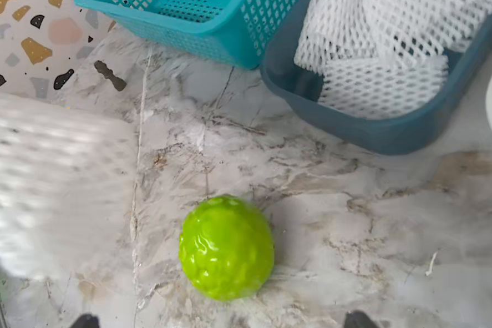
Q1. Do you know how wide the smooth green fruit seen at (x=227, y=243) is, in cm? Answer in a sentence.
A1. The span of the smooth green fruit seen at (x=227, y=243) from edge to edge is 7.0 centimeters.

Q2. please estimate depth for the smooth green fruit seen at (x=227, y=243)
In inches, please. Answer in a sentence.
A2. The estimated depth of the smooth green fruit seen at (x=227, y=243) from the camera is 10.4 inches.

